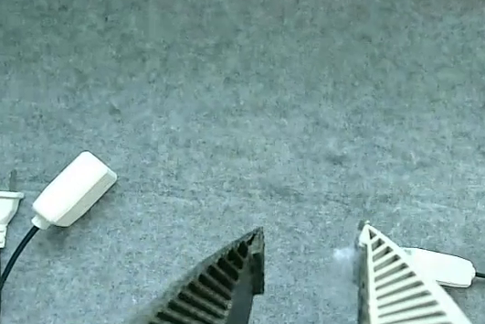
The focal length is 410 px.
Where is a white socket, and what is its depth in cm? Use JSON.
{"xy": [75, 189], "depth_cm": 25.9}
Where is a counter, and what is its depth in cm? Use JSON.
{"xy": [299, 72], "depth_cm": 32.6}
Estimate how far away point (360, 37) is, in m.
0.340
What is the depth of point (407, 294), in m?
0.098
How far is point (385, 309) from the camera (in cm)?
9.3
